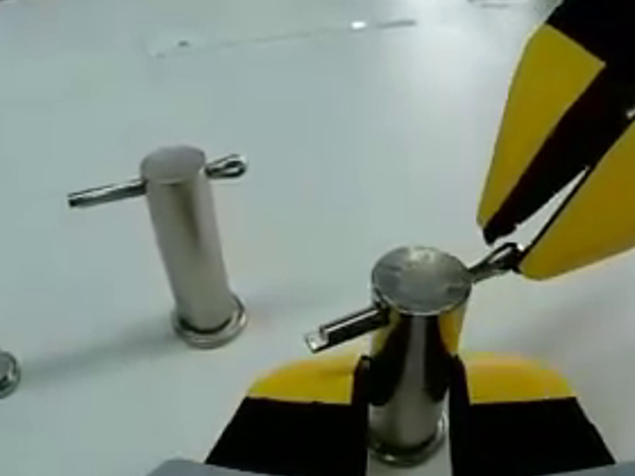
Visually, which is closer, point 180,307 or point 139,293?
point 180,307

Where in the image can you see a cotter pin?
(350,320)

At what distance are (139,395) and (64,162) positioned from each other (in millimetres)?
168

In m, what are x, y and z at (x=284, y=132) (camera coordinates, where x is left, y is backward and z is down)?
(0.020, -0.277, -0.061)

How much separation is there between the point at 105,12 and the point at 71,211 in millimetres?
471

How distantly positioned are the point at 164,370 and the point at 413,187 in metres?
0.14

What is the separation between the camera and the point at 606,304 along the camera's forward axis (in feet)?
0.54

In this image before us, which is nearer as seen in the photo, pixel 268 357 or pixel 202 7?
pixel 268 357

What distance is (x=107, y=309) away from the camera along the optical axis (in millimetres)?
170

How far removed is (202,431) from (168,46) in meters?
0.38

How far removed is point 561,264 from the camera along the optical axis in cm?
8.7

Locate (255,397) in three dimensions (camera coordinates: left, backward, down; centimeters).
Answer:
(1.3, -8.9, 3.1)

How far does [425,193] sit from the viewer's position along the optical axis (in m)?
0.23

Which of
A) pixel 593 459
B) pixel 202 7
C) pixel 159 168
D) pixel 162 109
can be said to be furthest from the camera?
pixel 202 7

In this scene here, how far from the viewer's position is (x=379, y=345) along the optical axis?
0.329 feet

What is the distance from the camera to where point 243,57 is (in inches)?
15.04

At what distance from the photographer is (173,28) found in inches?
18.43

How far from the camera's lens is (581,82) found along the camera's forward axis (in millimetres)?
82
